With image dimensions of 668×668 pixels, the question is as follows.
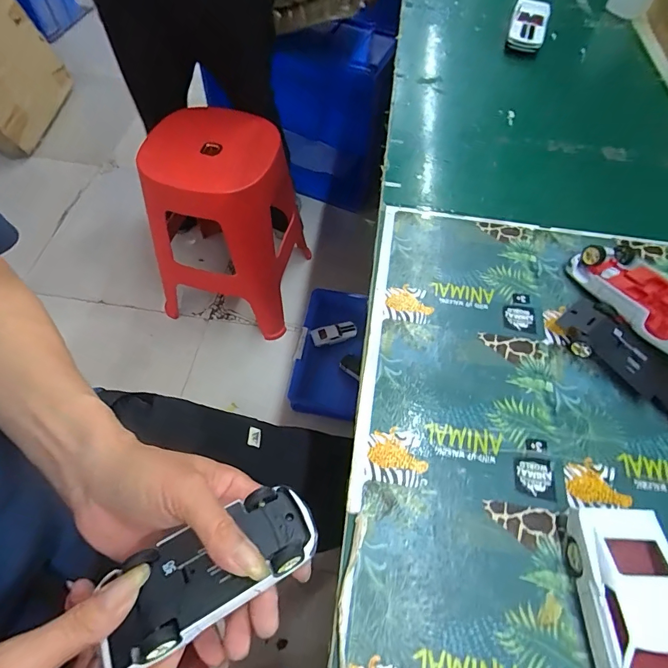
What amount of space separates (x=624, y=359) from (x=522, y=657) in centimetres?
22.9

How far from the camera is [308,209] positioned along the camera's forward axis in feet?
5.051

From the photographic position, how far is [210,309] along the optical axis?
4.088 ft

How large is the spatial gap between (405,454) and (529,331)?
16.1 cm

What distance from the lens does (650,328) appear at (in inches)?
12.97

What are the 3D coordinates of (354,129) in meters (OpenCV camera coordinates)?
(0.075, -0.739, 1.451)

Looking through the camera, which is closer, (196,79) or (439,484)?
(439,484)

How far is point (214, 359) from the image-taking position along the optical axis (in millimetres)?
1193

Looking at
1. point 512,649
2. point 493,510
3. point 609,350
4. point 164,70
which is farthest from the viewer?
point 164,70

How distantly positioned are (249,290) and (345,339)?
30.8cm

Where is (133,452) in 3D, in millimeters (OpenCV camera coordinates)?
(-130, 76, 260)

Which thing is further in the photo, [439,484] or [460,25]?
[460,25]

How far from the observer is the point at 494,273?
1.274ft

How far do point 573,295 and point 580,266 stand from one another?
3.1cm

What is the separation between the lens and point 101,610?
0.704 ft

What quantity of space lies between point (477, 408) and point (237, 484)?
0.624 ft

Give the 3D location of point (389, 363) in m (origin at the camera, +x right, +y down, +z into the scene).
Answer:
(0.047, 0.025, 0.338)

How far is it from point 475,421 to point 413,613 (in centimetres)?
13.7

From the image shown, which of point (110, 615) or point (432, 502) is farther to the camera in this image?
point (432, 502)

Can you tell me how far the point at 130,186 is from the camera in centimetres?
159.6

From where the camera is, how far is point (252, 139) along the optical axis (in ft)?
3.322

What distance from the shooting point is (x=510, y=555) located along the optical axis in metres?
0.266

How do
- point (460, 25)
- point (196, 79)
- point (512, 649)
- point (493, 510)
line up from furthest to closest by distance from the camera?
point (196, 79)
point (460, 25)
point (493, 510)
point (512, 649)
